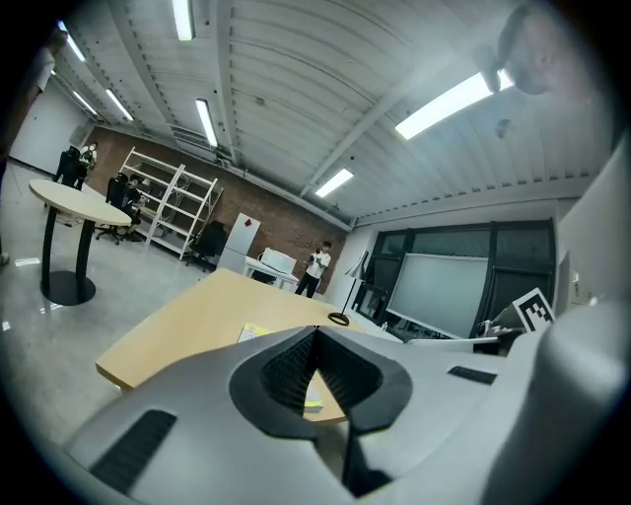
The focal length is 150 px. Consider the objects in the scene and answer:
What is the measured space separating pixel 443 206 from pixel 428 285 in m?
1.366

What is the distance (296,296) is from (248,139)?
3220 millimetres

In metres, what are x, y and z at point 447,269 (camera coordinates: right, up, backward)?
(2.177, -0.278, -1.959)

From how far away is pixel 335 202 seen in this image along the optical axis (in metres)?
3.940

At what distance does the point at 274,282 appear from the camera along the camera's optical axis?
10.996 feet

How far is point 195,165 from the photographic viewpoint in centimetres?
310.8

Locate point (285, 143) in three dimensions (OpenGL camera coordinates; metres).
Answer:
(-0.528, 2.005, -2.341)

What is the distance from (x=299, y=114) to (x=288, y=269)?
2.301 m

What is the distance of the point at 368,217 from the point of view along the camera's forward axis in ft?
12.712

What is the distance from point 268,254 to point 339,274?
252.7cm

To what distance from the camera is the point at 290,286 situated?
3.967 meters

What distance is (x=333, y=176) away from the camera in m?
2.325

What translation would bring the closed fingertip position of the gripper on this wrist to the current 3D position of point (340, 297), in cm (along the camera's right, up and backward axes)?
(67.7, -111.0, -364.7)

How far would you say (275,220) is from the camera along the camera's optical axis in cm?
396.9

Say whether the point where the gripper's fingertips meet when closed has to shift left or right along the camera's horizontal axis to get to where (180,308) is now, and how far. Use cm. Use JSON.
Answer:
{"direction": "left", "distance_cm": 40.1}

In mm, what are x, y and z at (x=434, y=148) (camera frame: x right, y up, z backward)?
(1471, 1284, -1303)

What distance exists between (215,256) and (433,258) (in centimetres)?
476.2

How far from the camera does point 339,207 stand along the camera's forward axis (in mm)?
4152

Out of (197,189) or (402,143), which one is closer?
(402,143)

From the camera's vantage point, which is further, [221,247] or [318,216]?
[318,216]

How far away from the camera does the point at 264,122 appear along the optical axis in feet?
6.383

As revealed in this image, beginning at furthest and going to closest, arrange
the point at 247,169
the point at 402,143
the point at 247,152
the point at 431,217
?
the point at 247,169
the point at 247,152
the point at 431,217
the point at 402,143

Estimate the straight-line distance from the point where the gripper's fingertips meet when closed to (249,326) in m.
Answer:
0.445

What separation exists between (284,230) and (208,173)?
2687 mm

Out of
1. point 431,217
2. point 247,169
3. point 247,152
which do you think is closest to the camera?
point 431,217

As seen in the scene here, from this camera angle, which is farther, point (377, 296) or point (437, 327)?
point (377, 296)

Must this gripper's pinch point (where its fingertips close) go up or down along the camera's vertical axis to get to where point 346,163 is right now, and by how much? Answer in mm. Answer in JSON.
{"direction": "up", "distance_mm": 1611}
